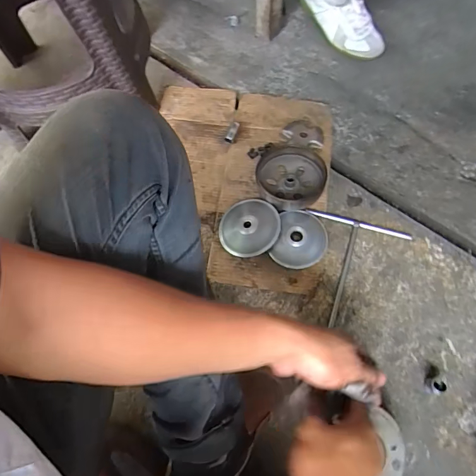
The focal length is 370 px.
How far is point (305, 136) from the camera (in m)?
0.740
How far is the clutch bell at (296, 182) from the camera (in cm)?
69.9
